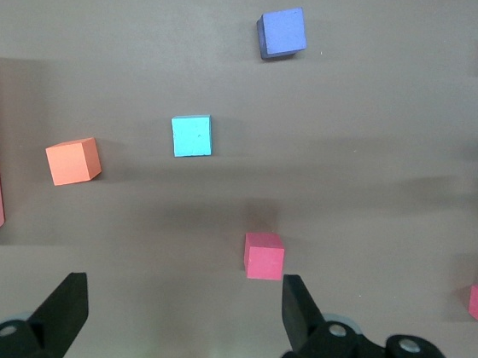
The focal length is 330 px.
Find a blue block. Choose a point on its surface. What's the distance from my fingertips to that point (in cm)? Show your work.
Where the fingertips would meet: pixel (186, 282), depth: about 16.4 cm
Blue block: pixel (282, 29), depth: about 48.2 cm
Forward = object depth - fingertip depth = 48.2 - 16.4 = 31.8 cm
Right of the fingertips: about 11.9 cm
Down from the fingertips: about -24.9 cm
Distance = sqrt(forward^2 + right^2 + down^2) = sqrt(31.8^2 + 11.9^2 + (-24.9)^2) = 42.1 cm
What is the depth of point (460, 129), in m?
0.568
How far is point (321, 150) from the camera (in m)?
0.577
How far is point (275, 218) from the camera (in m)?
0.602
